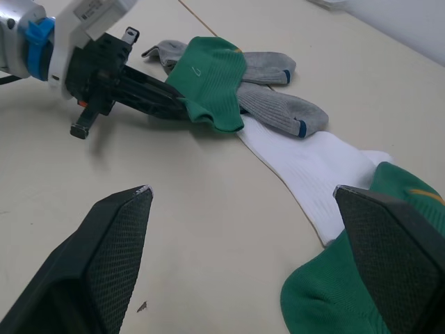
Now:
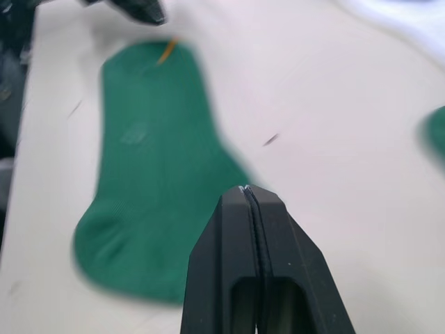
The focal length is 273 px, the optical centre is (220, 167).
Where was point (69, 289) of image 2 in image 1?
out of view
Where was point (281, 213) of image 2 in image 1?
on the gripper
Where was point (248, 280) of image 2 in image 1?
on the gripper
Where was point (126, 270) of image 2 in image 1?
out of view
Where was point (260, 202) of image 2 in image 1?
on the gripper
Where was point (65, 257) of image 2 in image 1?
out of view
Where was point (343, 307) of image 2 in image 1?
on the gripper
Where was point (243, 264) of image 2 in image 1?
on the gripper
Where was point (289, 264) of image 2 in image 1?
on the gripper
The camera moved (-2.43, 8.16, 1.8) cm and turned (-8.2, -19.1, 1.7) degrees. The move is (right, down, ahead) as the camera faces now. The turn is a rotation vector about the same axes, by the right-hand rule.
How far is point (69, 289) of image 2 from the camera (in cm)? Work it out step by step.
Same point in image 1: out of view, so can't triangulate
Depth: about 11.7 cm
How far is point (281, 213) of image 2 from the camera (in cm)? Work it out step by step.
Same point in image 1: it moves with the camera, so can't triangulate
Depth: about 7.2 cm
